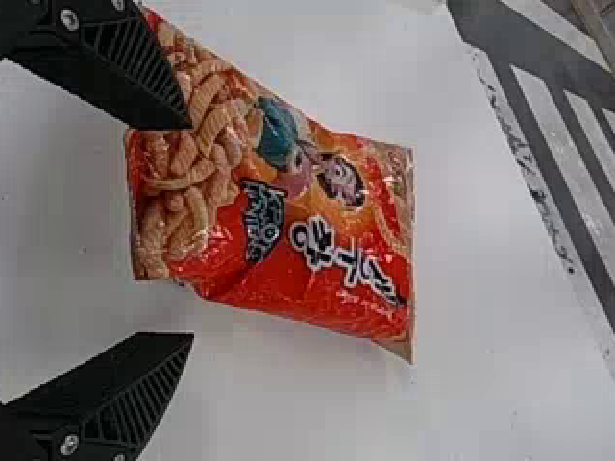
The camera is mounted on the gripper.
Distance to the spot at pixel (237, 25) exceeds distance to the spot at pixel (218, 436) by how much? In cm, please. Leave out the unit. 13.9
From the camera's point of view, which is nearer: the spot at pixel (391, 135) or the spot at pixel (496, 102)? spot at pixel (391, 135)
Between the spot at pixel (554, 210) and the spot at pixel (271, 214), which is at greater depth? spot at pixel (554, 210)
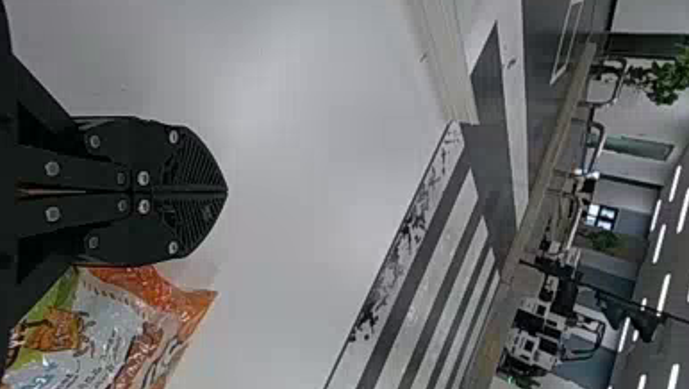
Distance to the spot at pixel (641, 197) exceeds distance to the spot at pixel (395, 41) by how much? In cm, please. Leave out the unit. 1081.7
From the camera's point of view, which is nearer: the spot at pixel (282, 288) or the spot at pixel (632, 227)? spot at pixel (282, 288)
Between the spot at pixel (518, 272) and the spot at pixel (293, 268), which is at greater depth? spot at pixel (518, 272)
